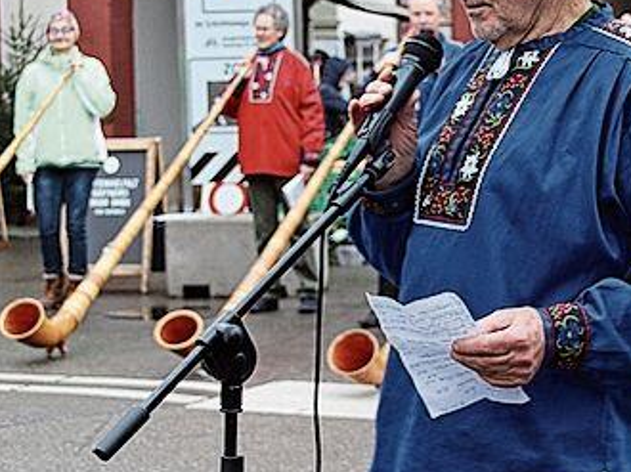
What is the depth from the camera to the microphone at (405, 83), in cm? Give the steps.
Edges: (428, 30), (360, 160)
Actual size parallel to the image plane ≈ 23.0 cm
Size in pixels = √((428 − 360)² + (160 − 30)²) = 147 px
Focal length ≈ 2390 px
Distance from the camera = focal length × actual size / size in pixels = 2390 × 23.0 / 147 = 373.9 cm
